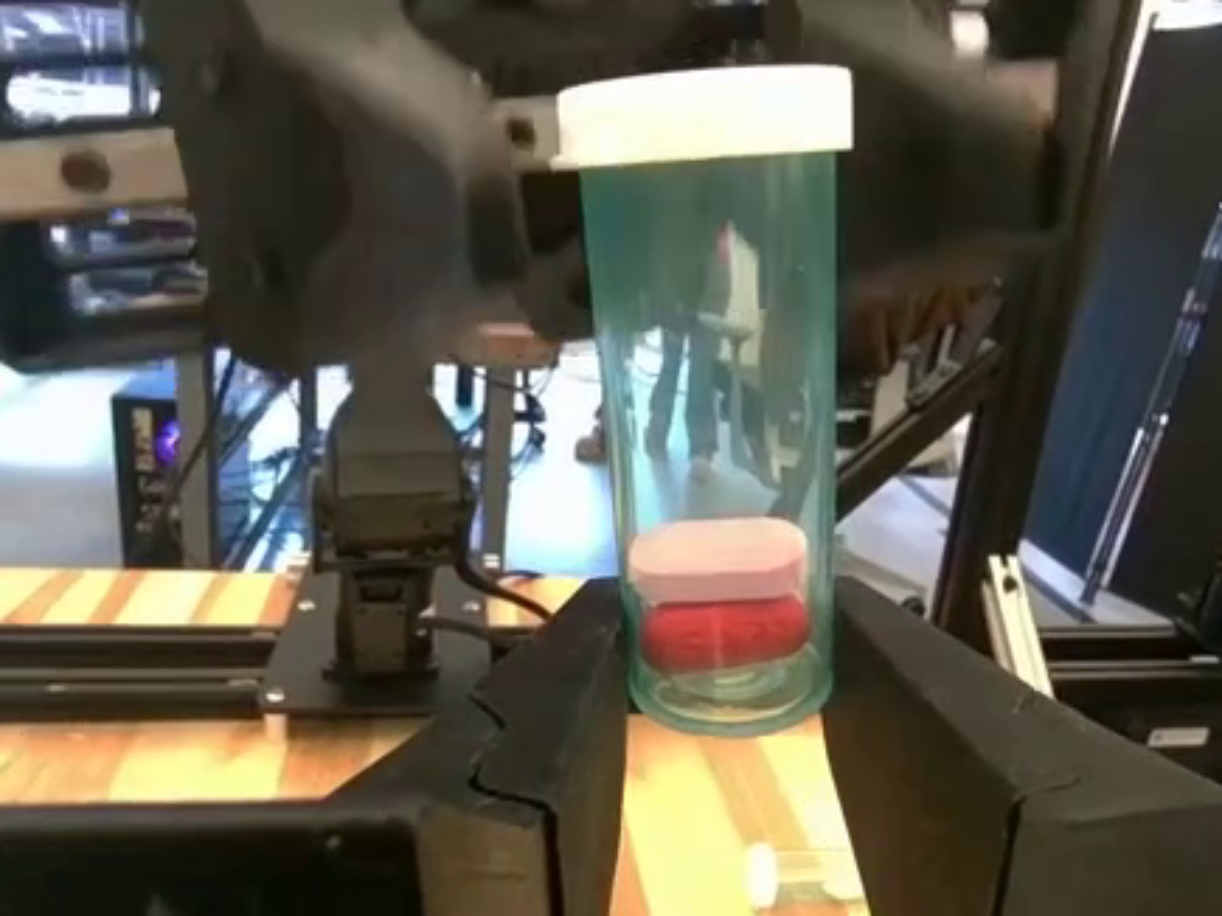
Prompt: How long is the white cap at (745,108)? No need to be exact. Say it as you would aloud.
Response: twenty-six millimetres

Prompt: i need the depth for the white cap at (745,108)
No need to be exact. Say it as you would aloud.
Response: seventy-seven millimetres

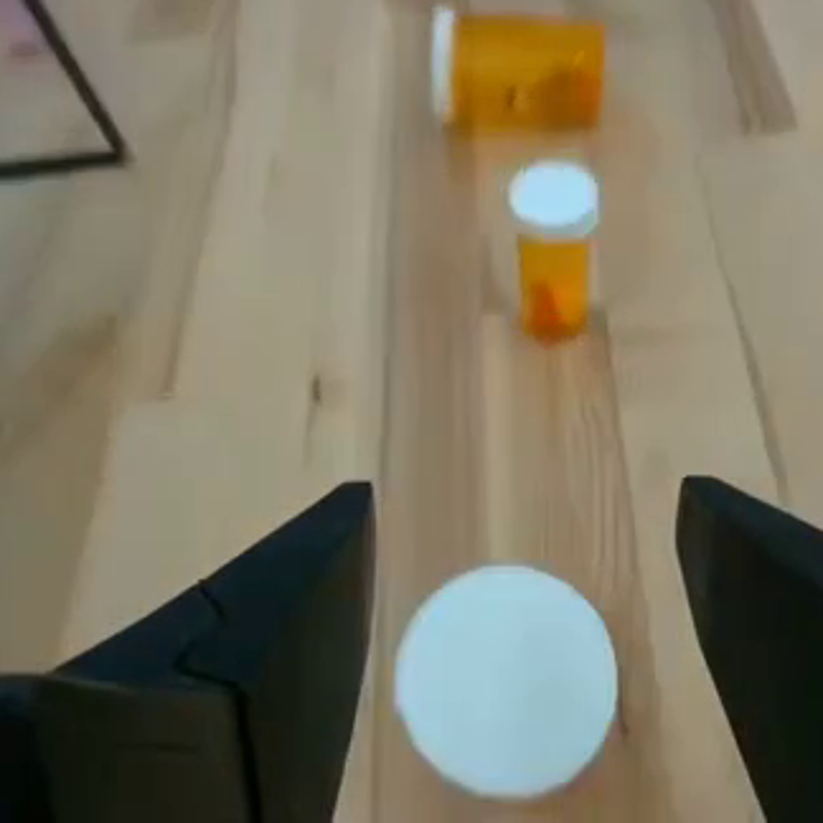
Prompt: How long is the orange bottle at (519,64)? No need to be exact. Say it as you would aloud.
Response: sixty-eight millimetres

Prompt: i need the depth for the orange bottle at (519,64)
No need to be exact. Say it as you would aloud.
Response: three hundred twenty-nine millimetres

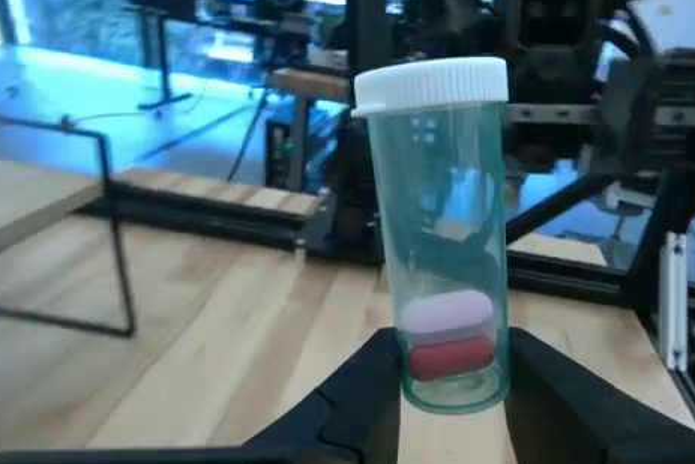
Prompt: i need the depth for the white cap
No need to be exact. Say it as you would aloud.
Response: eighty millimetres

